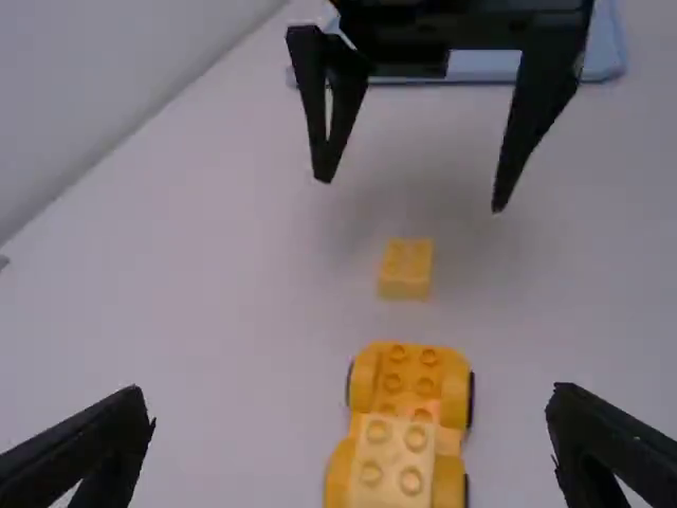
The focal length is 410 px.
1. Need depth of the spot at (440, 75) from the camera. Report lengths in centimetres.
Approx. 24 cm.
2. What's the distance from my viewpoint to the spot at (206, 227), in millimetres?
Approx. 356 mm.
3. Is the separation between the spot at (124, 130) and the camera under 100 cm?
Yes.
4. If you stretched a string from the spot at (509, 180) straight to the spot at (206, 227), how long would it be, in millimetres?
Approx. 259 mm.
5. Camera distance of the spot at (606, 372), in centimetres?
Approx. 21 cm.
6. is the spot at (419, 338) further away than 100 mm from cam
Yes.
